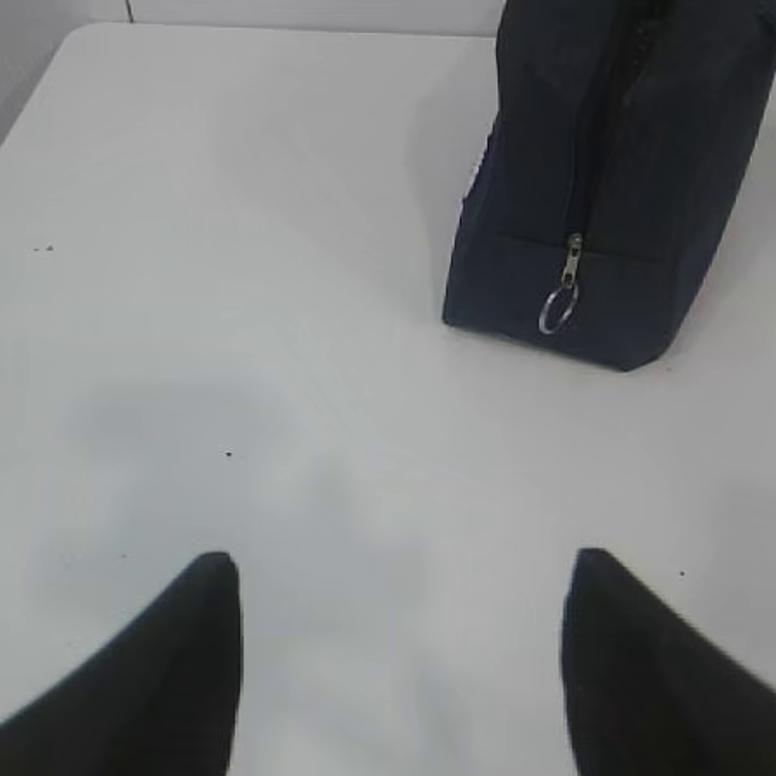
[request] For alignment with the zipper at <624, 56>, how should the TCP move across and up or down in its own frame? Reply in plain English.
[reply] For the TCP to aim directly at the zipper at <624, 56>, the required in-plane correction is 83 mm to the right and 76 mm up.
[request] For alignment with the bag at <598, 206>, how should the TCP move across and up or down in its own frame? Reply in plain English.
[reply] For the TCP to aim directly at the bag at <598, 206>, the required in-plane correction is 81 mm to the right and 21 mm up.
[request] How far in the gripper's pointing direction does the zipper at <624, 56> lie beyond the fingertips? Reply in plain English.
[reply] Along where the gripper points, the separation between its tips and the zipper at <624, 56> is 237 mm.
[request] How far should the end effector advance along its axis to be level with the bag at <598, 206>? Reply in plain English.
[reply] Measured along the approach axis, the fingertips are short of the bag at <598, 206> by 244 mm.
